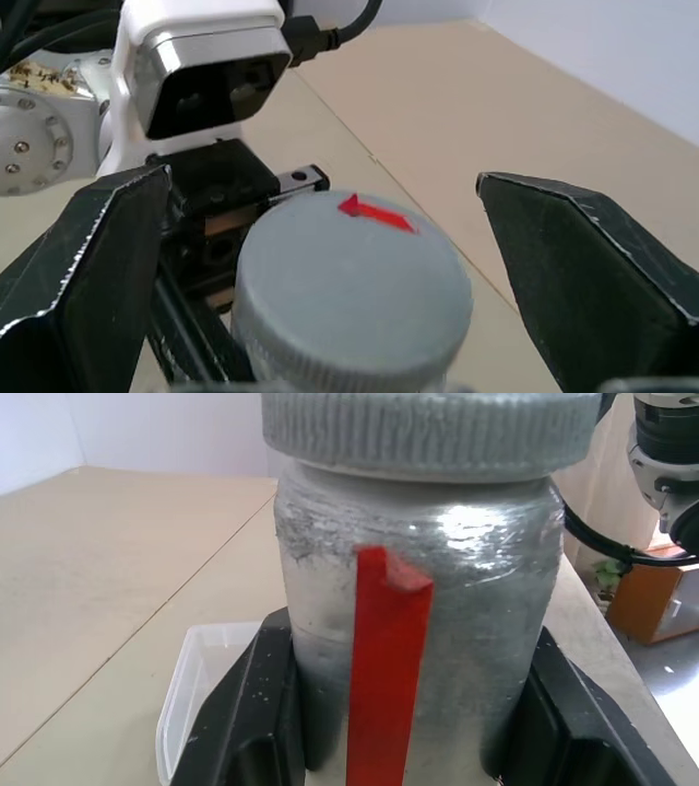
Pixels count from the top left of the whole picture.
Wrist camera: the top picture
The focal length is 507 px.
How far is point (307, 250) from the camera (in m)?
0.100
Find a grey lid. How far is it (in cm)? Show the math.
Position in the image: (345, 295)
Endpoints: (234, 289), (470, 322)
Apparent size = sqrt((470 - 234)**2 + (322 - 289)**2) = 238 px
Physical size ~ 4.4 cm
Depth = focal length * physical size / apparent size = 507 * 4.4 / 238 = 9.4 cm
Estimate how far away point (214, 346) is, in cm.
11.7
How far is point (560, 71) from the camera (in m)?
0.762
